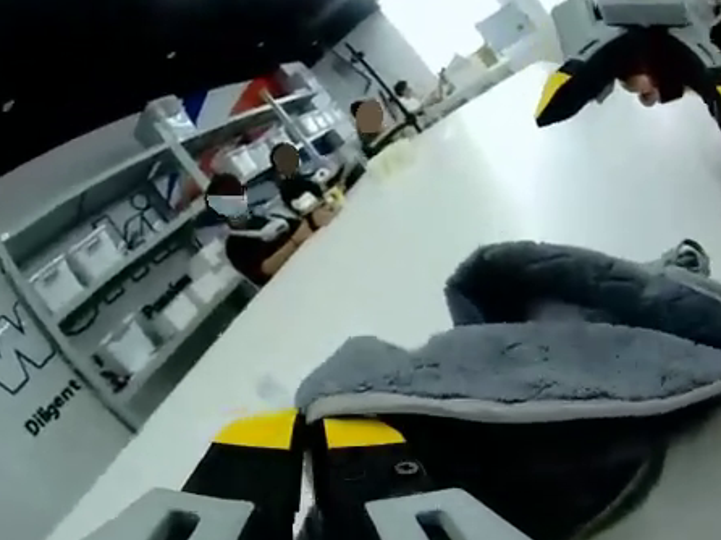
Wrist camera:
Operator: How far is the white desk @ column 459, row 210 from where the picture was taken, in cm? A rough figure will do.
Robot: I'd say 55 centimeters.
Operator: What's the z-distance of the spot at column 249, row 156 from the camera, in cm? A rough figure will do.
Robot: I'd say 290 centimeters.
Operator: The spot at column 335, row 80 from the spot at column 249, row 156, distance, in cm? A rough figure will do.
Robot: Roughly 355 centimeters in a straight line.
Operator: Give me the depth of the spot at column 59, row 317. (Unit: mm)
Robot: Looks like 1233 millimeters.
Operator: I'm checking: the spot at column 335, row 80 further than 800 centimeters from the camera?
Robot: no
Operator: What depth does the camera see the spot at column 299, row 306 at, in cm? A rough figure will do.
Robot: 68 centimeters, roughly.
